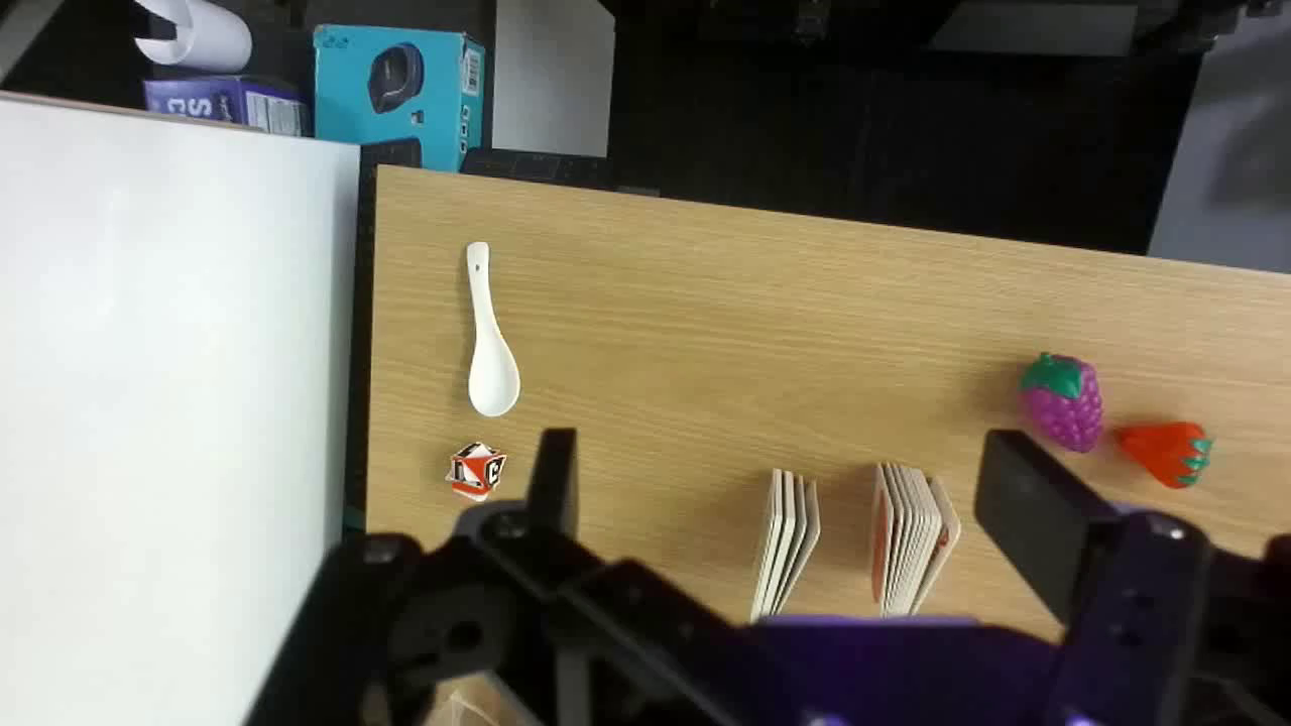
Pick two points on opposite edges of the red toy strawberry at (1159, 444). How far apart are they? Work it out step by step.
Real size ≈ 4.2 cm
Opposite edges: (1159, 421), (1159, 483)
Apparent size = 483 − 421 = 62 px
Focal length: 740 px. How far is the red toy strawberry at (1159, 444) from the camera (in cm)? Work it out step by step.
Distance = focal length × real size / apparent size = 740 × 4.2 / 62 = 50.1 cm
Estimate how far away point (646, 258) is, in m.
0.572
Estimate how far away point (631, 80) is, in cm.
134.3
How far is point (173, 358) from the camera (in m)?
0.500
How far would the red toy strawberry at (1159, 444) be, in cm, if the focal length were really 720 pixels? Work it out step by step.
Distance = focal length × real size / apparent size = 720 × 4.2 / 62 = 48.8 cm
